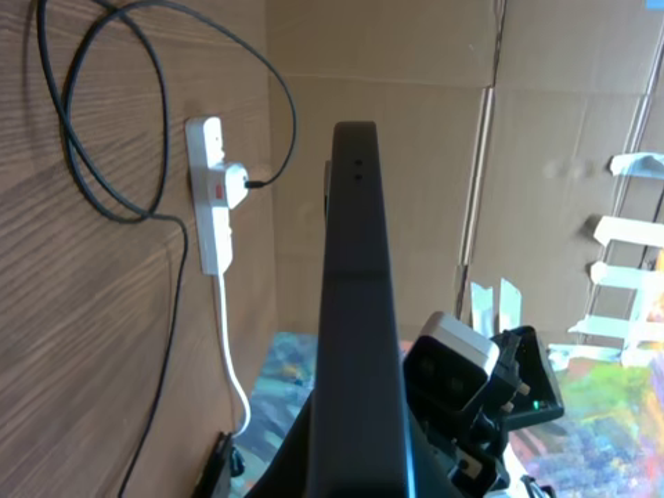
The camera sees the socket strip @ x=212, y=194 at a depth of 56.1 cm.
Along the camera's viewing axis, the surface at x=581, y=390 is 110.7 cm out.
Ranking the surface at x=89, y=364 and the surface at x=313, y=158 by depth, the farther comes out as the surface at x=313, y=158.
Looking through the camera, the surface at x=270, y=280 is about 101.7 cm away.
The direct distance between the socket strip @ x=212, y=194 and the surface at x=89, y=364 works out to 24.4 cm.
